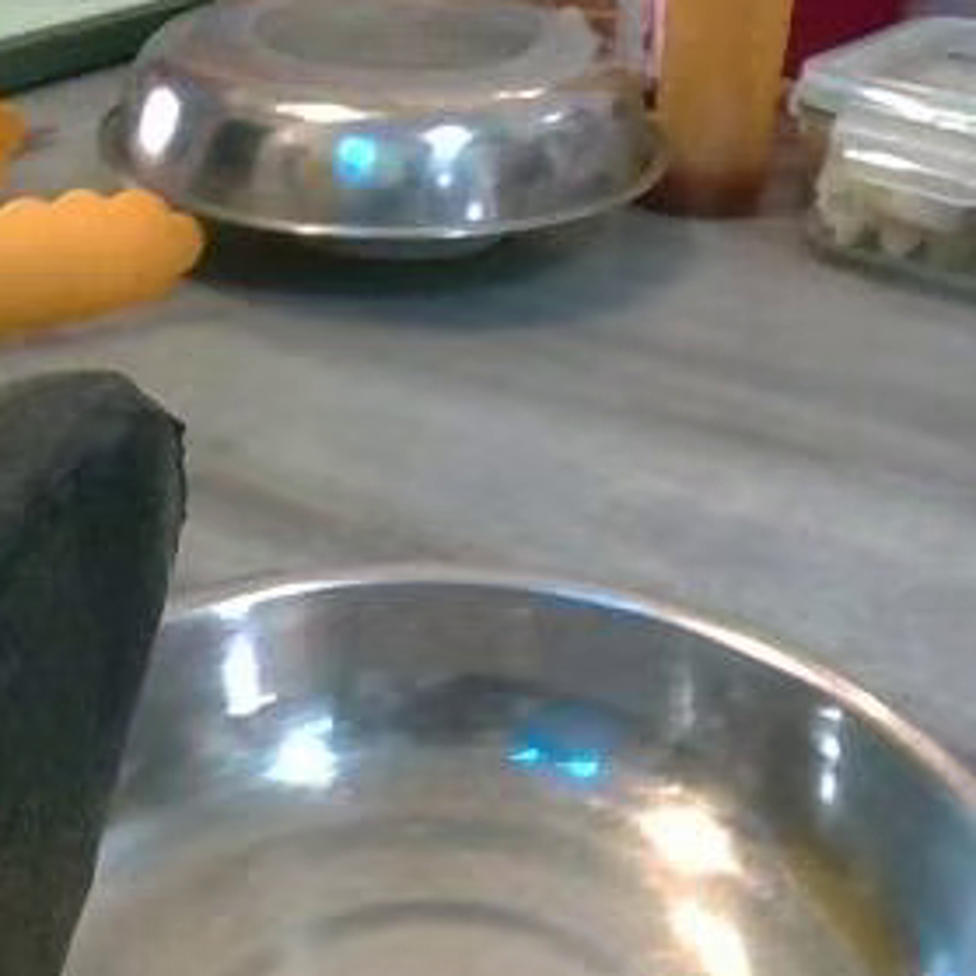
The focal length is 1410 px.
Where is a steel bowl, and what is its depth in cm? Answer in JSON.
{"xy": [348, 117], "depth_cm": 38.9}
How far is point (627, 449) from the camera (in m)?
0.328
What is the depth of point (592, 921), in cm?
19.2
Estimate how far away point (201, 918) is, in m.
0.191
